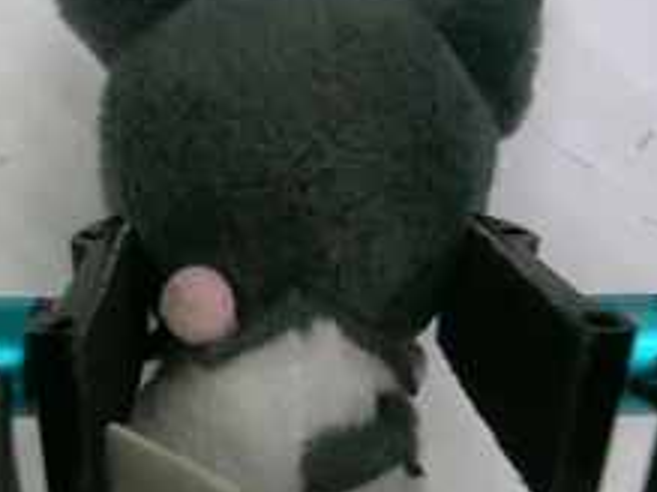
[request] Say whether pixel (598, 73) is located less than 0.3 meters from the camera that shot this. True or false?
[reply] true
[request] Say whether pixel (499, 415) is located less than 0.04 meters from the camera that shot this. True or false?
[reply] false
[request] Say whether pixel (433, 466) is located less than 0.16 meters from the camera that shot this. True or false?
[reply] true
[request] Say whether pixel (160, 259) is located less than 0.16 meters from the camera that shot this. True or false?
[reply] true
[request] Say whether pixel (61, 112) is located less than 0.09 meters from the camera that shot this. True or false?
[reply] false
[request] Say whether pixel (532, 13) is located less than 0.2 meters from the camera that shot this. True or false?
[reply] true
